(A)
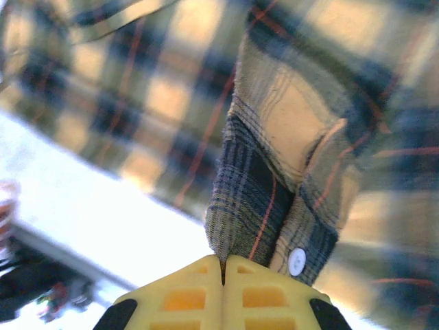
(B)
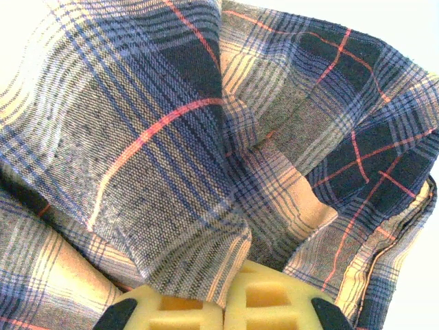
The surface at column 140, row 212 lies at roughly 2.5in from the camera.
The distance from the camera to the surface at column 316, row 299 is 2.5in.
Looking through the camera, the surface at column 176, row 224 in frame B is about 2.5in away.
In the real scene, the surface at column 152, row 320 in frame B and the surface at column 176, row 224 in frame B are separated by 0.8in, point to point.
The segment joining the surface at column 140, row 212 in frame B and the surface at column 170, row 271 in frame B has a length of 0.6in.
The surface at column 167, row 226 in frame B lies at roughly 2.5in from the camera.
